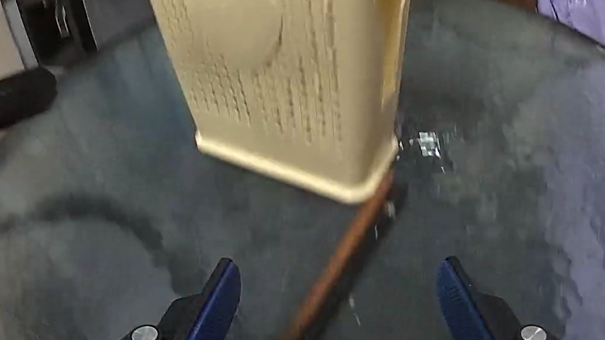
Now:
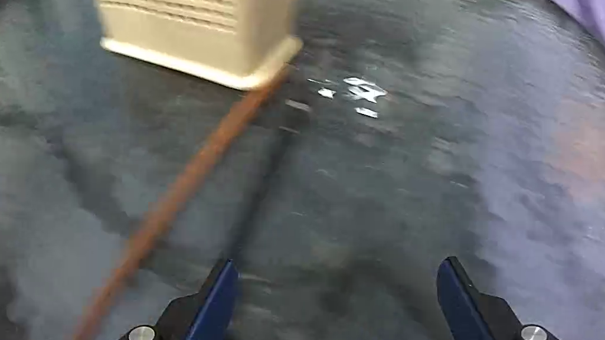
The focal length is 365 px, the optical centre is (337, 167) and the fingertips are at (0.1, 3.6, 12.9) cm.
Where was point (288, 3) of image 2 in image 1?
[394, 110]
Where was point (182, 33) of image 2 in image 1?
[283, 141]
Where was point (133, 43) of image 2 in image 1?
[227, 146]
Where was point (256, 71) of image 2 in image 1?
[364, 182]
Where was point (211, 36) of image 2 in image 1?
[314, 146]
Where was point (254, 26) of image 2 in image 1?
[363, 140]
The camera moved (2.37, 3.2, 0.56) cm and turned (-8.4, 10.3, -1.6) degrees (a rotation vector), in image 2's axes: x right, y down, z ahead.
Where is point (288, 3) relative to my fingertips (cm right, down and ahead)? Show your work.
Match in image 1: (394, 110)
Lens distortion: too large to triangulate
Depth ≈ 19.9 cm
Right of the camera ≈ -2.8 cm
Down from the camera ≈ -9.7 cm
Offset = (right, down, depth) − fingertips = (-2.8, -9.7, 19.9) − (0.1, 3.6, 12.9) = (-2.9, -13.3, 7.0) cm
Would closing now pinch that exact spot? no
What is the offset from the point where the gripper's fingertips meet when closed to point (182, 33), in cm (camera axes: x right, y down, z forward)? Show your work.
Match in image 1: (283, 141)
Lens distortion: too large to triangulate
Depth ≈ 18.7 cm
Right of the camera ≈ -8.9 cm
Down from the camera ≈ -7.7 cm
Offset = (right, down, depth) − fingertips = (-8.9, -7.7, 18.7) − (0.1, 3.6, 12.9) = (-9.0, -11.3, 5.8) cm
Would closing now pinch that exact spot? no
